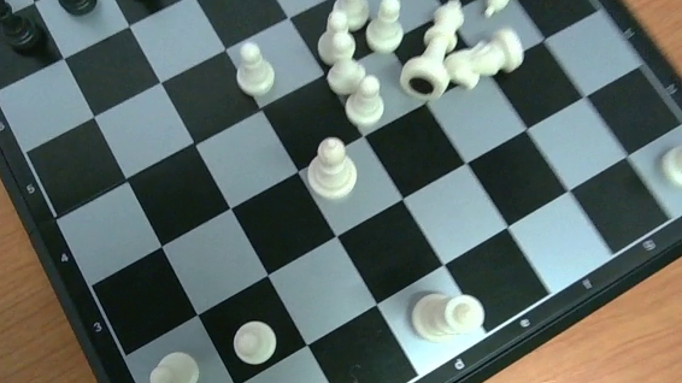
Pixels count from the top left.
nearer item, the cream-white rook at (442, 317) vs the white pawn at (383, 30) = cream-white rook
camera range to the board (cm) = 20
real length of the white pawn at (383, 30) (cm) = 2
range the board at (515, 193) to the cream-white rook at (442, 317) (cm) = 7
